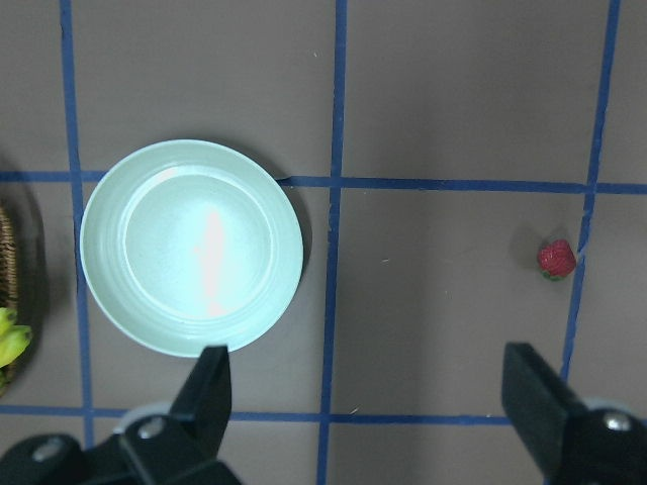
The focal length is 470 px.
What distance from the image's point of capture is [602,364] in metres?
0.477

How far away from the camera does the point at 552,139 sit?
1.430 feet

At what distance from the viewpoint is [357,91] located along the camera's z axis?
42.6 centimetres

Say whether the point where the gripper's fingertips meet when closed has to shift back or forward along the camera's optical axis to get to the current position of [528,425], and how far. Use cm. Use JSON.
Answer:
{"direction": "back", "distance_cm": 3.3}

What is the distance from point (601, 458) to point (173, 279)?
414 millimetres

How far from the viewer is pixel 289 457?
49.1cm

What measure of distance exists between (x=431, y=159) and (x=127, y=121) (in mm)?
279

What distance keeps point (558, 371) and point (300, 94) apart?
373 mm

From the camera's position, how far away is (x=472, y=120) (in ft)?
1.416

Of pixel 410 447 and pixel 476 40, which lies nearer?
pixel 476 40

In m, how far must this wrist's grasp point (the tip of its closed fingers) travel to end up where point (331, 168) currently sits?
0.298

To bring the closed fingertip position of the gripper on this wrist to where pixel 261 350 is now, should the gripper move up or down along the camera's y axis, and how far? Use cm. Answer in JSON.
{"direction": "down", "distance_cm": 7.0}

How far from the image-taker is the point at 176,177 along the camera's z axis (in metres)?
0.431

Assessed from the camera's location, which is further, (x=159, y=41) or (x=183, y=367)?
(x=183, y=367)

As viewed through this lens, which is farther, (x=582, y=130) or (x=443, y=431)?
(x=443, y=431)

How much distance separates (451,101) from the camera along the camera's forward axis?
428mm

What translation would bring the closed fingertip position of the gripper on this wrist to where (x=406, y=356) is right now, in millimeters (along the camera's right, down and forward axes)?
(63, 77, 313)

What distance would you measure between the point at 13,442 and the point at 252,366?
0.261 meters

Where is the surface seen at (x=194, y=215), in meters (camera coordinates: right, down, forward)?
(-0.127, -0.023, 0.439)

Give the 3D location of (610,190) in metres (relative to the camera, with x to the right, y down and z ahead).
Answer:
(0.263, -0.048, 0.445)

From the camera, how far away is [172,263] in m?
0.446

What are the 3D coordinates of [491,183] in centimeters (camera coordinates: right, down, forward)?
(15.0, -5.4, 44.2)

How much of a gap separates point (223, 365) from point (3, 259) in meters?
0.388

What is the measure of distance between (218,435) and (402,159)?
0.346m

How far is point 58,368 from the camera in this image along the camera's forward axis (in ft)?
1.538
